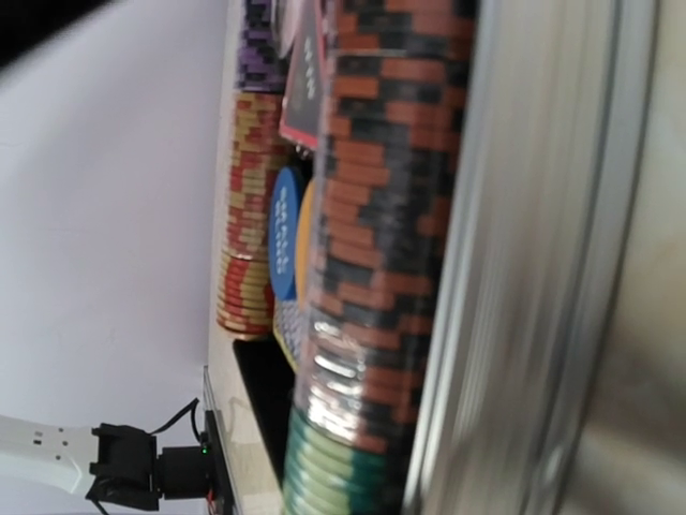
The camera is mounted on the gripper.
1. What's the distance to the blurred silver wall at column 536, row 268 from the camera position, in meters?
I'd say 0.08 m.
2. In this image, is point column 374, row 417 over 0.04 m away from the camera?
yes
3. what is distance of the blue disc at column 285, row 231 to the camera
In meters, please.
The blue disc at column 285, row 231 sits about 0.19 m away.
